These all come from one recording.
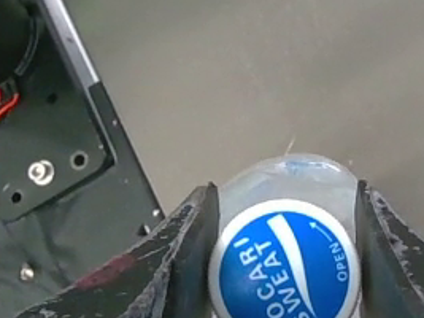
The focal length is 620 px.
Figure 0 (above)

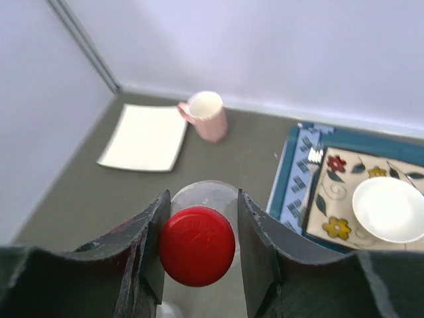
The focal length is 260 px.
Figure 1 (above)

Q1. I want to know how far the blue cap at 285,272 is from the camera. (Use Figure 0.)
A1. 4.7 in

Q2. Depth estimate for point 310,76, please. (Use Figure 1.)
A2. 23.0 in

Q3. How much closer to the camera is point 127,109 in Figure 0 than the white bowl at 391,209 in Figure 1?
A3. 3.7 in

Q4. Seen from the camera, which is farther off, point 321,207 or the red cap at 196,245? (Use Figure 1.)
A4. point 321,207

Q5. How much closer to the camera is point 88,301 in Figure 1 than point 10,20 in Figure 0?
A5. 11.6 in

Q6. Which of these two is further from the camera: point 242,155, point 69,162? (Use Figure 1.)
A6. point 69,162

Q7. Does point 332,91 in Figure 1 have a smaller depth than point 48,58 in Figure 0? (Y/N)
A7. N

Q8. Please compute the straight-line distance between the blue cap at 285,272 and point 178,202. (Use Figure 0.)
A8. 8.6 in

